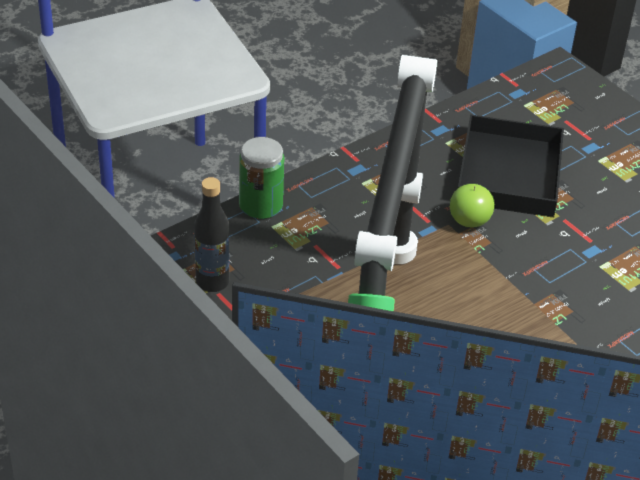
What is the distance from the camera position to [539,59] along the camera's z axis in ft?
10.027

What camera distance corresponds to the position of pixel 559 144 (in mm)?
2821

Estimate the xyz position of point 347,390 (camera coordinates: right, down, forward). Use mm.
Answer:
(39, 211, 1975)

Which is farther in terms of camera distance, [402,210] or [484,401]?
[402,210]

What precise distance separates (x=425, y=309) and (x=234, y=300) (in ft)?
2.197

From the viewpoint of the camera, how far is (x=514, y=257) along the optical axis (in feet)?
8.539

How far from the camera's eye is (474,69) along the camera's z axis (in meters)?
3.837

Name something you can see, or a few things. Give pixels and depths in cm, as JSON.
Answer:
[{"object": "jar", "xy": [261, 177], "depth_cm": 257.3}, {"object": "tray", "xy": [514, 163], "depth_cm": 279.4}]

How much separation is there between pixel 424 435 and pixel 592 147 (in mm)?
1040

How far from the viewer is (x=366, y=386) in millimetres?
1961

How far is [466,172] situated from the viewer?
9.080ft

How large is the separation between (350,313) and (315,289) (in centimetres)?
65.4

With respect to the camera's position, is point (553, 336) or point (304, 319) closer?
point (304, 319)

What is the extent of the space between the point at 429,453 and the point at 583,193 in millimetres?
889

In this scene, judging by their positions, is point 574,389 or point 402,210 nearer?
point 574,389

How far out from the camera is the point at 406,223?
2.525 m

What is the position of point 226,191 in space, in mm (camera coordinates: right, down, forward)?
(-242, -125, 3643)

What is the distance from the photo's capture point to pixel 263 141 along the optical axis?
2.598m
